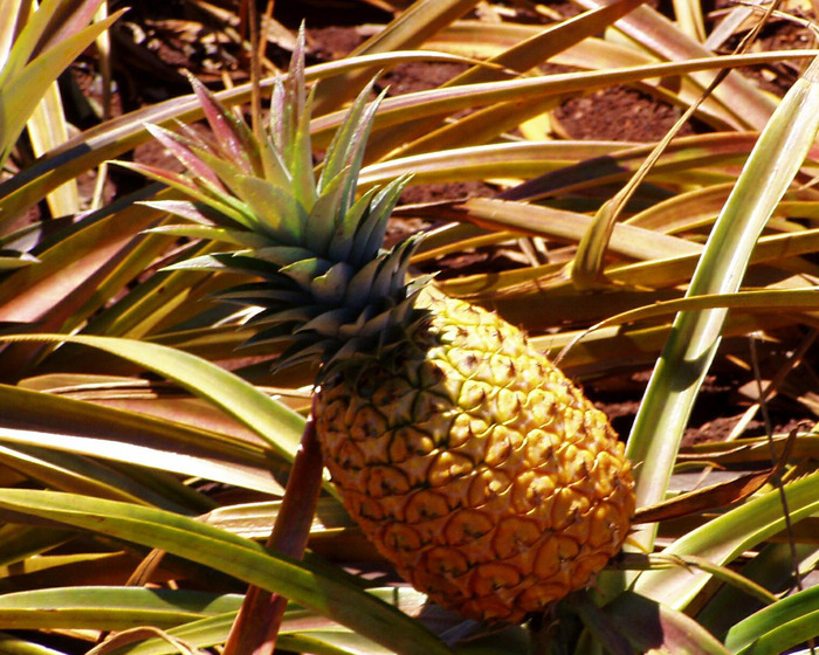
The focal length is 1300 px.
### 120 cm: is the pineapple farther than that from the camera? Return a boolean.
false

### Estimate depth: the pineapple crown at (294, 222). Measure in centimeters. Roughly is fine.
60

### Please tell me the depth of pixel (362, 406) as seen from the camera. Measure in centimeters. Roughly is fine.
59

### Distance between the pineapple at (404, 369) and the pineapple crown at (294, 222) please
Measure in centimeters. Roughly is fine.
8

